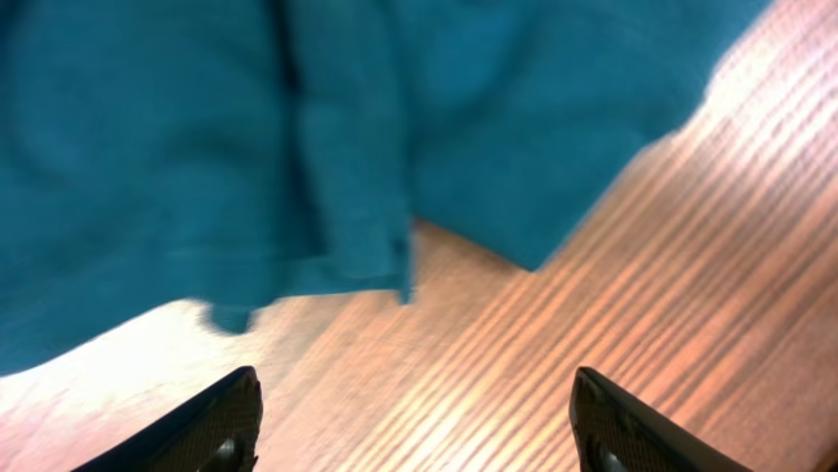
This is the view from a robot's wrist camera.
Tell me the along-axis distance from the gripper's tips to the blue fabric @ <237, 133>. Report lengths in mm. 76
Relative to the hand, does the blue fabric @ <237, 133> fall on the left or right? left
Please tell me how far I should go up or down in the gripper frame to center on the blue fabric @ <237, 133>. Report lengths in mm. Count down as positive. -40
